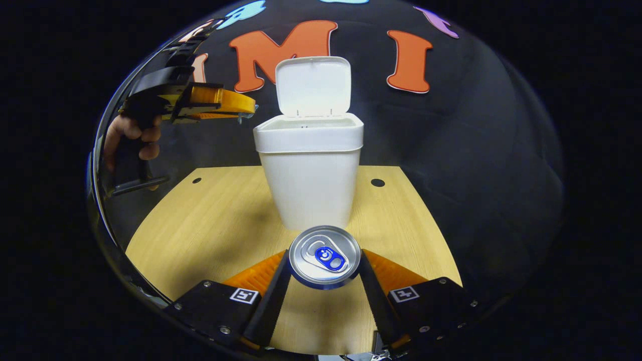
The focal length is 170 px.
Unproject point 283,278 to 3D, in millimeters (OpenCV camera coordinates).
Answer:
(-30, 82, 101)

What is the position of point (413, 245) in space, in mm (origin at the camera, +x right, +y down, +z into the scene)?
(212, 163, 305)

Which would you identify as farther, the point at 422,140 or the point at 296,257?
the point at 422,140

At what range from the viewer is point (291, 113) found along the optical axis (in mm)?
362

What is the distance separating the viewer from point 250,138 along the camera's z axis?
570 mm

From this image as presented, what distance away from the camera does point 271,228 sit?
0.36 m

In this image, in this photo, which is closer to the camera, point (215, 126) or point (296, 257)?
point (296, 257)

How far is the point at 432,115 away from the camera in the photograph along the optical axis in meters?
0.43

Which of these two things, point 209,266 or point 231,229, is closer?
point 209,266

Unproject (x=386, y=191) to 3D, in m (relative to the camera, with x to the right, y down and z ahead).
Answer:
(0.212, 0.025, 0.500)

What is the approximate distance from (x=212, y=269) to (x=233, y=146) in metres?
0.56

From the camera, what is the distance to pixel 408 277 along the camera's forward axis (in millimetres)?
79

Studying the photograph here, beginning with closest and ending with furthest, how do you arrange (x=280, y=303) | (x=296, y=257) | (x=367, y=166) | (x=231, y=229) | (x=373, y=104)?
(x=280, y=303) < (x=296, y=257) < (x=231, y=229) < (x=373, y=104) < (x=367, y=166)

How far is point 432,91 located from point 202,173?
104.4 centimetres

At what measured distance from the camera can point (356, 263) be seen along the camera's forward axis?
0.389 feet

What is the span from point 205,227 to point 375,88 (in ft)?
2.24

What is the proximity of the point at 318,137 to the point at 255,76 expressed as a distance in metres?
0.41

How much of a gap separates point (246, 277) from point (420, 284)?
0.373 feet

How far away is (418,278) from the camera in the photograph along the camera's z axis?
0.245 feet

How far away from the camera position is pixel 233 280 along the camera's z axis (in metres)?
0.08

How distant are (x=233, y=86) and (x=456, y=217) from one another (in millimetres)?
1042

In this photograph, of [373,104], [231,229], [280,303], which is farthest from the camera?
[373,104]

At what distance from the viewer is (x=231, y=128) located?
526 millimetres
